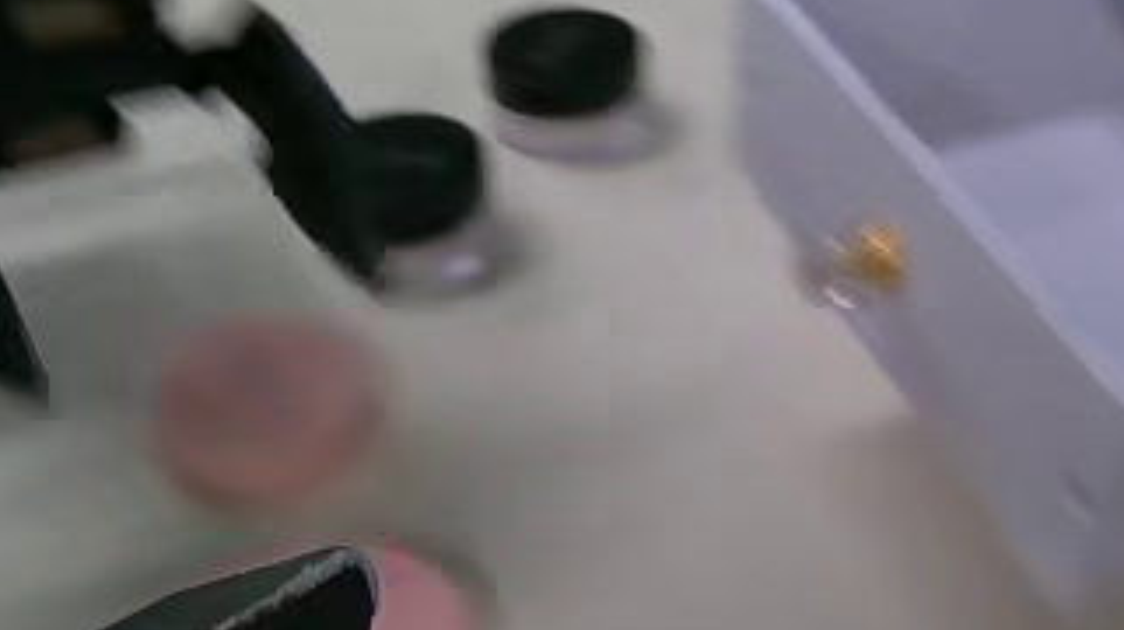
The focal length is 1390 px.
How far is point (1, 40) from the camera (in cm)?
27.6
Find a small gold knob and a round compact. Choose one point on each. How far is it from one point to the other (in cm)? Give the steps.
Small gold knob: pixel (856, 267), depth ~ 26.2 cm
Round compact: pixel (562, 64), depth ~ 43.9 cm
Difference in the image plane ~ 11.7 cm
Depth difference = 43.9 - 26.2 = 17.7 cm
Straight-line distance = sqrt(difference in the image plane**2 + depth difference**2) = sqrt(11.7**2 + 17.7**2) = 21.2 cm
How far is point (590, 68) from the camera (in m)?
0.439
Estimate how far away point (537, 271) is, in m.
0.402
